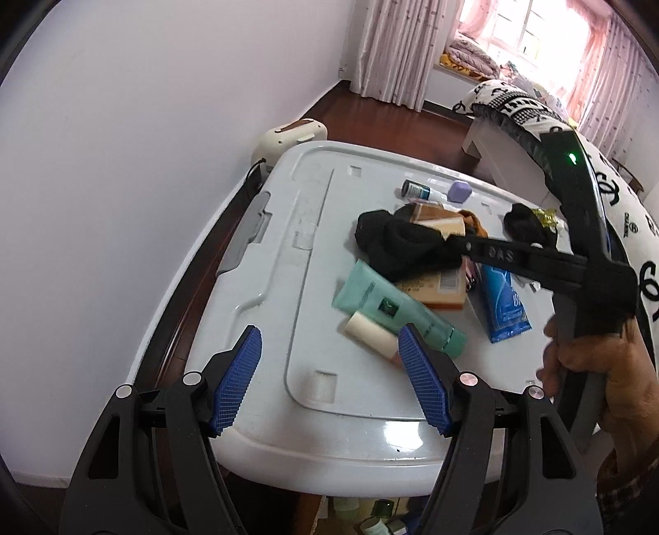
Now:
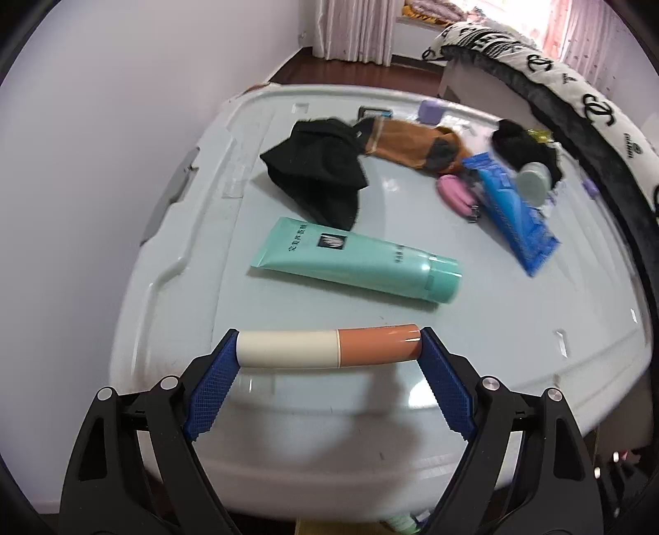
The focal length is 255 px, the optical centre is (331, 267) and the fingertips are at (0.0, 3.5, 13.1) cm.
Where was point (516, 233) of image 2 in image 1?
[493, 308]
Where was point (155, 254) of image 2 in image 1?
[236, 283]
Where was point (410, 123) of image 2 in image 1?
[442, 207]
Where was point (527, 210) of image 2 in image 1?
[511, 293]
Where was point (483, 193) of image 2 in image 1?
[481, 270]
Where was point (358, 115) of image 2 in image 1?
[403, 187]
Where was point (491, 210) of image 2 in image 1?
[482, 285]
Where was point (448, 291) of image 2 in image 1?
[457, 351]
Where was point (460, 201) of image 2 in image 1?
[465, 273]
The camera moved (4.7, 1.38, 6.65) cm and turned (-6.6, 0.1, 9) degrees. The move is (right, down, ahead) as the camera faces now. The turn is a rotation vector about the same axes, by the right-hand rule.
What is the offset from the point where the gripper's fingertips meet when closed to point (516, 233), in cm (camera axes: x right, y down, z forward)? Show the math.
Match in image 1: (493, 308)
Lens distortion: too large to triangulate
Depth ≈ 17.4 cm
Right of the camera ≈ 15.9 cm
Down from the camera ≈ -2.9 cm
Offset = (right, down, depth) − fingertips = (15.9, -2.9, 17.4) − (0.0, 3.5, 13.1) = (15.9, -6.4, 4.3) cm
If I closed now, would that point be between the fingertips? no
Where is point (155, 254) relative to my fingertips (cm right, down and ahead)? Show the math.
Match in image 1: (236, 283)
Lens distortion: too large to triangulate
Depth ≈ 15.8 cm
Right of the camera ≈ -13.3 cm
Down from the camera ≈ -1.0 cm
Offset = (right, down, depth) − fingertips = (-13.3, -1.0, 15.8) − (0.0, 3.5, 13.1) = (-13.3, -4.5, 2.7) cm
If I closed now, would that point be between the fingertips? no
